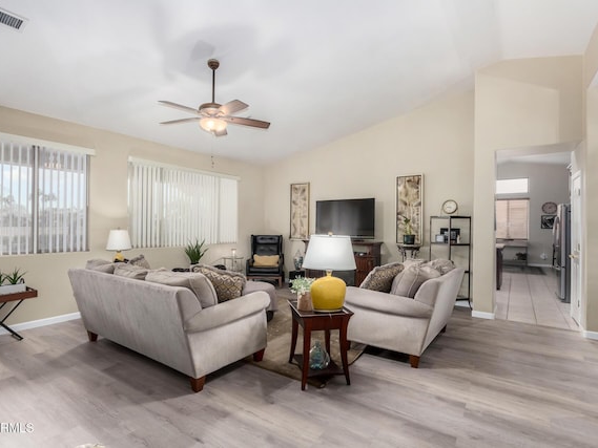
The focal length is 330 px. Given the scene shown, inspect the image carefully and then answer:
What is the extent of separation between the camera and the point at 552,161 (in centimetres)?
895

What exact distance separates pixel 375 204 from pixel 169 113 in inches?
153

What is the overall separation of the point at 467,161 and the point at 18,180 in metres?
6.44

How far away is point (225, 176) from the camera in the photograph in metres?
6.65

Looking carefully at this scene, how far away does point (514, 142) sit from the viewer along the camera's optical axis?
4.50 m

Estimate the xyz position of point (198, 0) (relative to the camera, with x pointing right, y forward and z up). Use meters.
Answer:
(-0.83, 2.68, 1.85)

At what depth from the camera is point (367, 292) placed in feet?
10.7

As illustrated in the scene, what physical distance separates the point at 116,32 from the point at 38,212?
8.66 ft

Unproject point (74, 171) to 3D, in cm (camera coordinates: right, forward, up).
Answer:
(-311, 447, 73)

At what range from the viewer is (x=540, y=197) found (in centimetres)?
945

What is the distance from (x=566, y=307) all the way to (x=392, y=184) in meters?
3.38

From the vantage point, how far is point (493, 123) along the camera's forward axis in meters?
4.64

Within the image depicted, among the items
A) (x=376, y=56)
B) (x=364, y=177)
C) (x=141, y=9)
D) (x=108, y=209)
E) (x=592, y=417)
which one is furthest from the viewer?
(x=364, y=177)

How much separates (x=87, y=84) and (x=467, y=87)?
17.5 ft

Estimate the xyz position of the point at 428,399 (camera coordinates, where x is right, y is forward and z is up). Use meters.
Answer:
(0.97, 2.47, -1.32)

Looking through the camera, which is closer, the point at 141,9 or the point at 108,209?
the point at 141,9

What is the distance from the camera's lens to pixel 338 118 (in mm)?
5594

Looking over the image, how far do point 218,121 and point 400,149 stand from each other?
3.84 m

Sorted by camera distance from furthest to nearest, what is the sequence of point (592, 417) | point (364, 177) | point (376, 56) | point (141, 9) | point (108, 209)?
point (364, 177) → point (108, 209) → point (376, 56) → point (141, 9) → point (592, 417)

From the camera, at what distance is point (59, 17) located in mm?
2672

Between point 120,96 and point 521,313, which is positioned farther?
point 521,313

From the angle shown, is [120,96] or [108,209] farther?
[108,209]

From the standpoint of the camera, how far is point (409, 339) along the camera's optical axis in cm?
300
